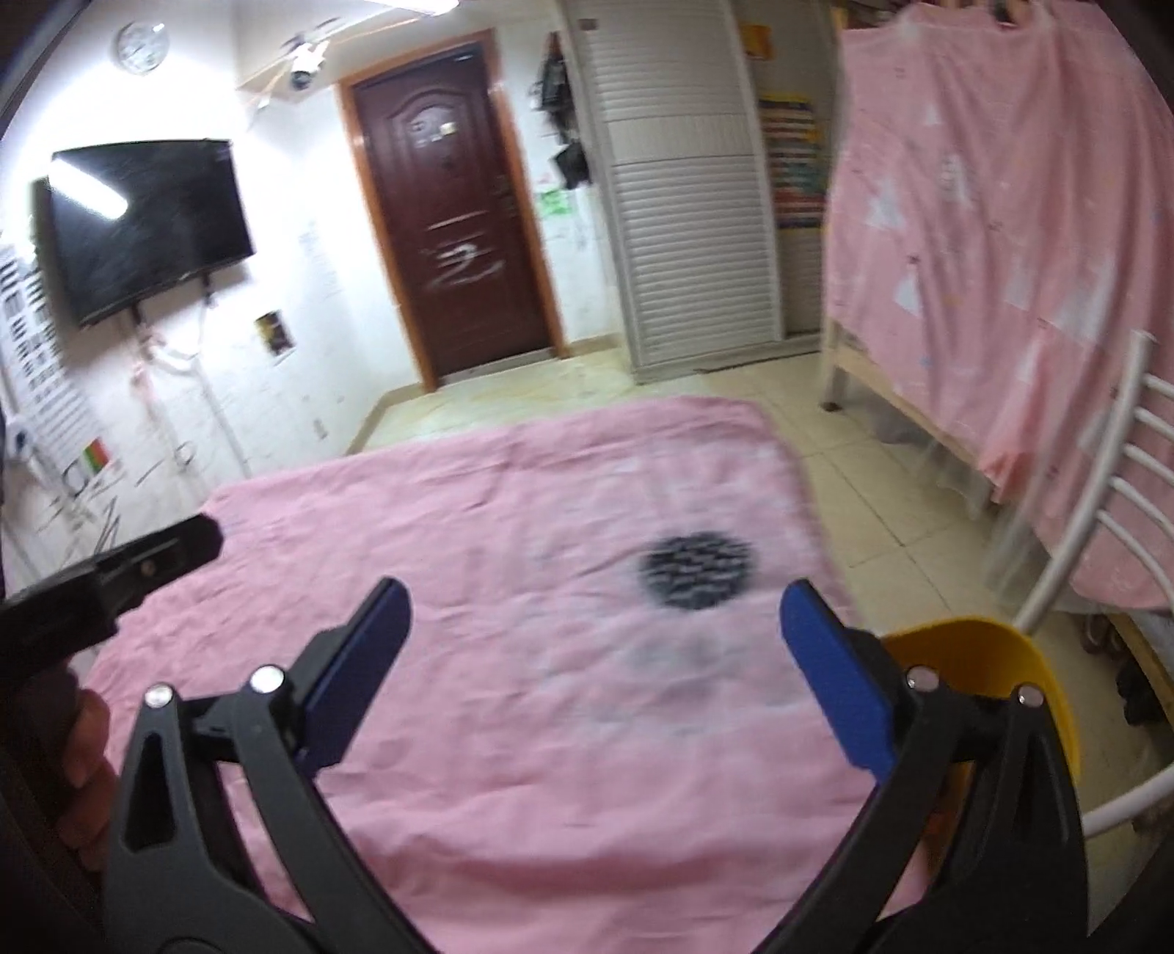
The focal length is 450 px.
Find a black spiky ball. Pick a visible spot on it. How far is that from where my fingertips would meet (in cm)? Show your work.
Where the fingertips would meet: at (598, 587), depth ≈ 12.9 cm
Black spiky ball: at (698, 569), depth ≈ 20.7 cm
Ahead = object depth − fingertip depth = 20.7 − 12.9 = 7.8 cm
Right of the fingertips ≈ 4.8 cm
Down from the fingertips ≈ 1.4 cm
Total distance = √(ahead² + right² + down²) = √(7.8² + 4.8² + 1.4²) = 9.3 cm
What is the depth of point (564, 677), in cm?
17.2
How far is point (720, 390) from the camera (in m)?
1.948
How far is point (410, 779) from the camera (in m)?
0.137
